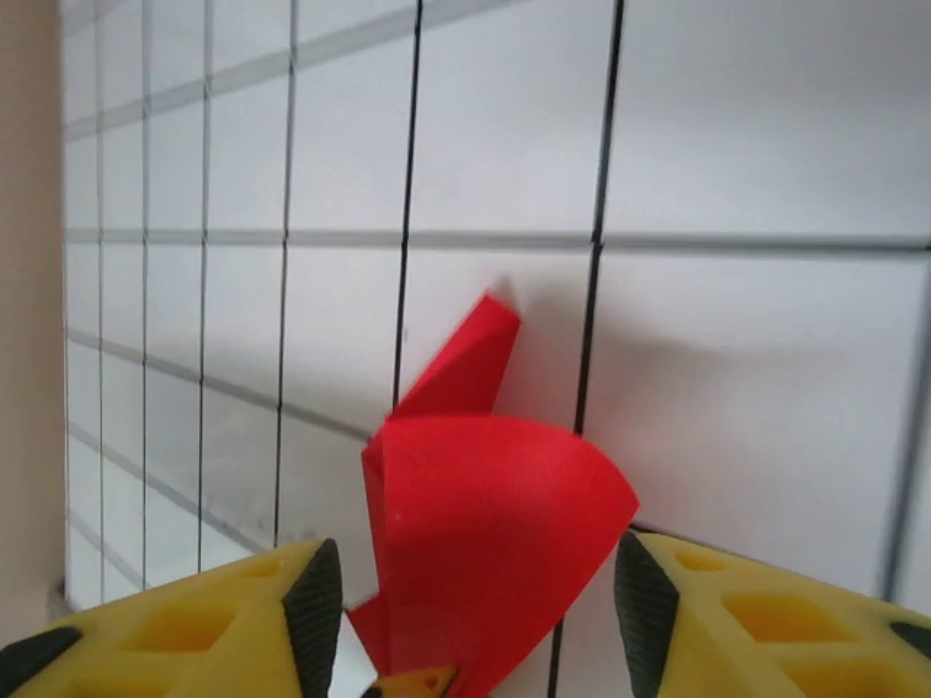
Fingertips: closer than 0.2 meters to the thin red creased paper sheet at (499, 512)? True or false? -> True
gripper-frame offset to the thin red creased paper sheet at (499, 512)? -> 0.009 meters to the right / 0.060 meters down / 0.080 meters forward
